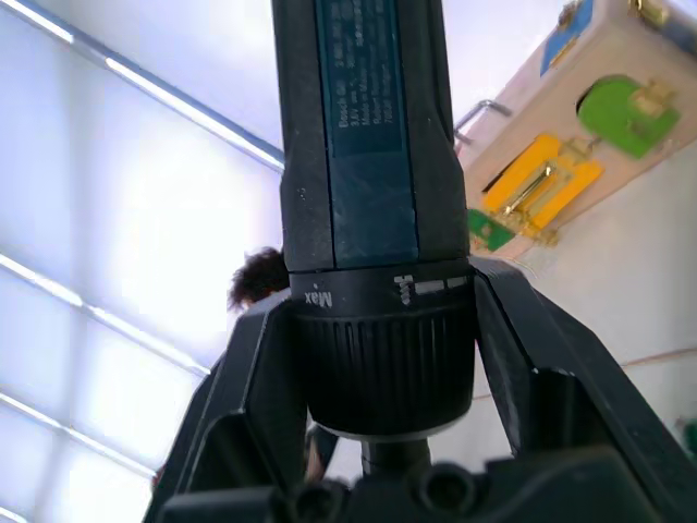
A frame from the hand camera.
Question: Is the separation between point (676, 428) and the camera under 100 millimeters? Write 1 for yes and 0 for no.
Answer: 0

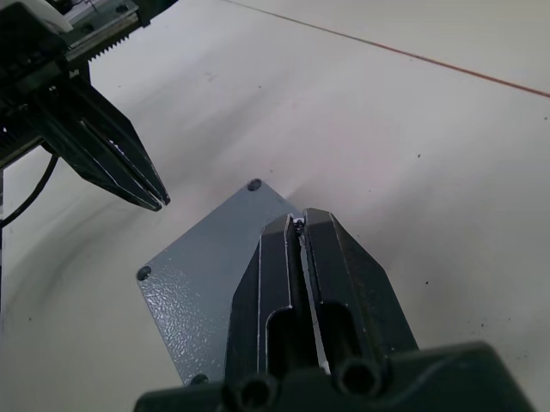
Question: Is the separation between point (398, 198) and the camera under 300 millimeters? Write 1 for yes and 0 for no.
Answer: 1

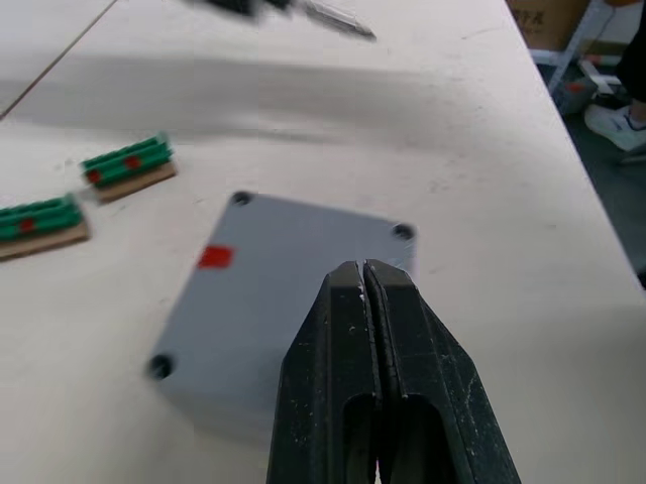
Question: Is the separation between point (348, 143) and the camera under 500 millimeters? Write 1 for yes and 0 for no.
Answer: 1

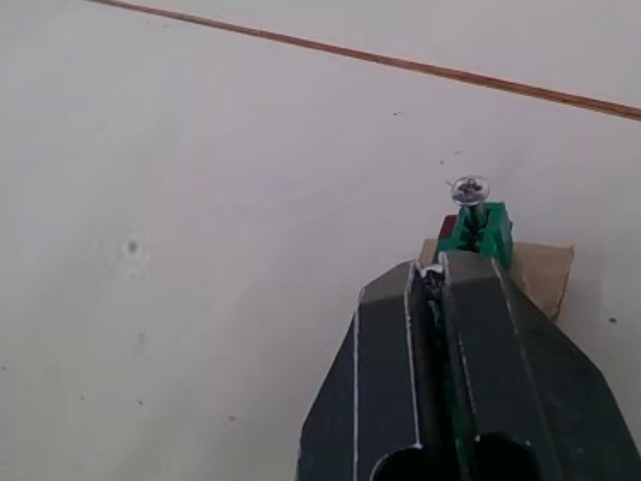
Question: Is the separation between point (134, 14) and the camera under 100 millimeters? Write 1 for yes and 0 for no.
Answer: 0

